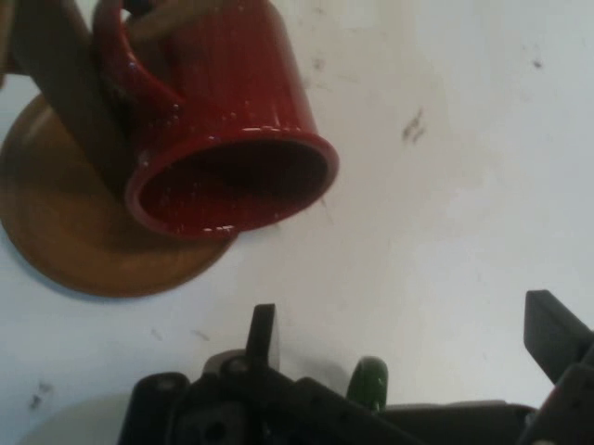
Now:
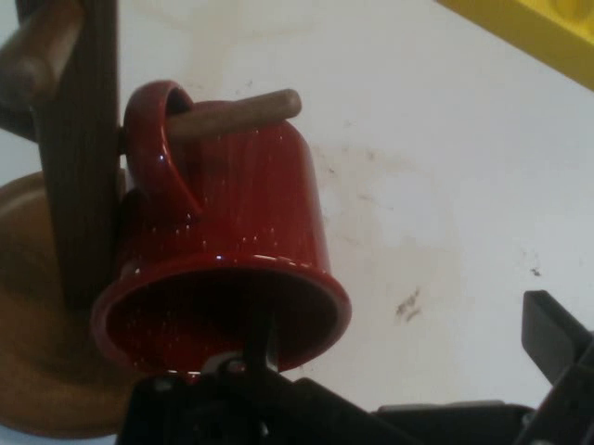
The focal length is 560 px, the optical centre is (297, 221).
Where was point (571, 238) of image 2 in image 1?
[572, 21]
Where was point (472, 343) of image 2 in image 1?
[477, 148]
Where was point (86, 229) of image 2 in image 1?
[103, 131]
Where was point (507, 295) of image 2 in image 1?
[508, 95]
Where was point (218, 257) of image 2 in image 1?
[210, 137]
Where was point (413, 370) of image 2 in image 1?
[423, 184]
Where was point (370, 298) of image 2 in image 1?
[376, 129]
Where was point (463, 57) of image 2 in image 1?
out of view
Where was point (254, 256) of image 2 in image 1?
[241, 130]
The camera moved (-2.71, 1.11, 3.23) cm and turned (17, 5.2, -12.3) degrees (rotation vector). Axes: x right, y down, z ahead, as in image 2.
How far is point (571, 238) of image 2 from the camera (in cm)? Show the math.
In image 1: (572, 21)
Lens distortion: small
Corrected for the turn = (572, 21) rotated by (-17, -5.2, 12.3) degrees = (517, 250)
Parallax in x = 517 - 571 = -54 px
Pixels from centre = 517 - 297 = 220 px
Depth = (focal length * move right - pixels from centre * move ahead) / parallax = (560 * (-2.71) - 220 * 3.23) / (-54) = (-1517.6 - 710.6) / (-54) = -2228.2 / (-54) = 41.3 cm
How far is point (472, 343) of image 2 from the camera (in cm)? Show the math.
In image 1: (477, 148)
Lens distortion: small
Corrected for the turn = (477, 148) rotated by (-17, -5.2, 12.3) degrees = (418, 349)
Parallax in x = 418 - 472 = -54 px
Pixels from centre = 418 - 297 = 121 px
Depth = (focal length * move right - pixels from centre * move ahead) / parallax = (560 * (-2.71) - 121 * 3.23) / (-54) = (-1517.6 - 390.83) / (-54) = -1908.43 / (-54) = 35.3 cm
